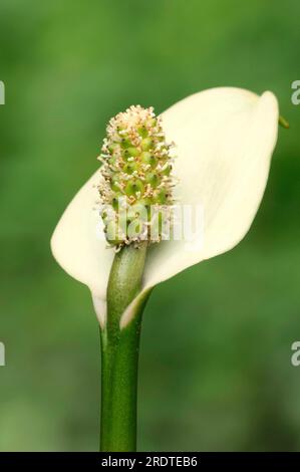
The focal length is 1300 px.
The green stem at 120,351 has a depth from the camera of 20 cm.
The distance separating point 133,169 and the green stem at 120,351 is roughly 3 cm.
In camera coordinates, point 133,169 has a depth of 20 cm.
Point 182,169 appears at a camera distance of 22 cm.
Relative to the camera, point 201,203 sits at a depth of 21 cm.
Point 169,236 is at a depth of 21 cm.
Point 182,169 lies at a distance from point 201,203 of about 1 cm.
